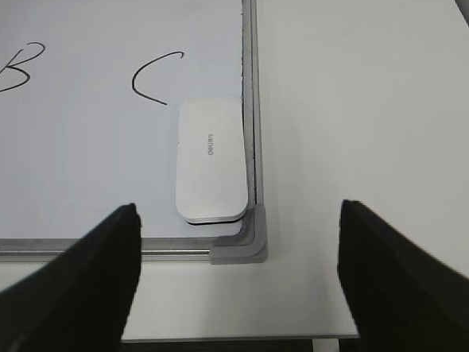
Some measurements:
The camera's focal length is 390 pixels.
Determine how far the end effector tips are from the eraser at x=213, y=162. Right now, the eraser at x=213, y=162 is 254 mm from the gripper tips.
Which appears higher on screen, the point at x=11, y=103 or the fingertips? In the photo, the point at x=11, y=103 appears higher than the fingertips.
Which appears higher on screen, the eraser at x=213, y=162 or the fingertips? In the picture, the eraser at x=213, y=162 appears higher than the fingertips.
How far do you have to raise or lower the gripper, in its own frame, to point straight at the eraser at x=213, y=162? The up/down offset of the eraser at x=213, y=162 from the tool axis, in the end effector's frame, is 95 mm down.
